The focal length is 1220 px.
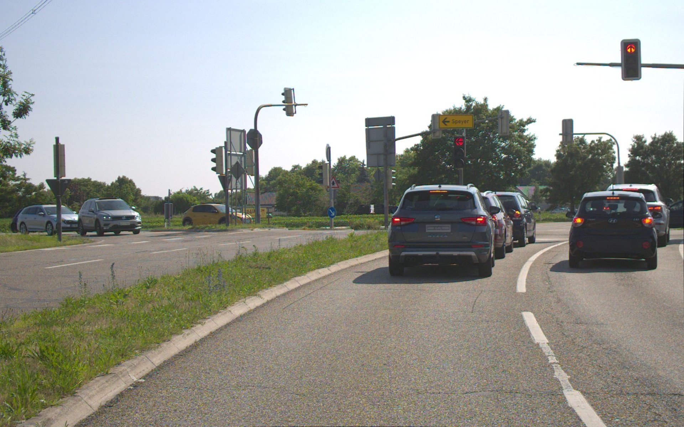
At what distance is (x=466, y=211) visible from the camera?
20554 mm

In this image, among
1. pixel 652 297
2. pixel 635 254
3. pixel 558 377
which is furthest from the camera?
pixel 635 254

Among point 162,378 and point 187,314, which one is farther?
point 187,314

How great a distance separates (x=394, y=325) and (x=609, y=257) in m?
11.3

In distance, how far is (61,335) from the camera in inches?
416

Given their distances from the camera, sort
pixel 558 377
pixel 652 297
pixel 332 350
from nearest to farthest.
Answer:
pixel 558 377 < pixel 332 350 < pixel 652 297

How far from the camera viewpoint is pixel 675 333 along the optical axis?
41.7 feet

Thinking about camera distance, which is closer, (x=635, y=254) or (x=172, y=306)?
(x=172, y=306)

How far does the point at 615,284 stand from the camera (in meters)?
19.1

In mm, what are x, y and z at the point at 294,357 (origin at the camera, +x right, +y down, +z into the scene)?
(-405, 1307, 10837)

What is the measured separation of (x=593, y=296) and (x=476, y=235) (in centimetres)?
352

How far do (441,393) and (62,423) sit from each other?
9.43 feet

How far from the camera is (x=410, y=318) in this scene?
1411 centimetres

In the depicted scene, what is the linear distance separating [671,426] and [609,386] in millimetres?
1529

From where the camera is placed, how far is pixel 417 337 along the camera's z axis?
1220cm

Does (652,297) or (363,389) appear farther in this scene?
(652,297)

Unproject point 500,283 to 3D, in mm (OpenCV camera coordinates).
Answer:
(2553, 1166, 19421)

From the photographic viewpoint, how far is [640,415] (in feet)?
26.6

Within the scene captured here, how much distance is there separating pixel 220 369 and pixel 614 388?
3.19 m

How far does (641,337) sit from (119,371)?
574 centimetres

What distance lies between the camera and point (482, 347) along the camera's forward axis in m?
11.6

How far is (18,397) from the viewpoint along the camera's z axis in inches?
300

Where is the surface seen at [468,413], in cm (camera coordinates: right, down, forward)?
(88, 138, 830)
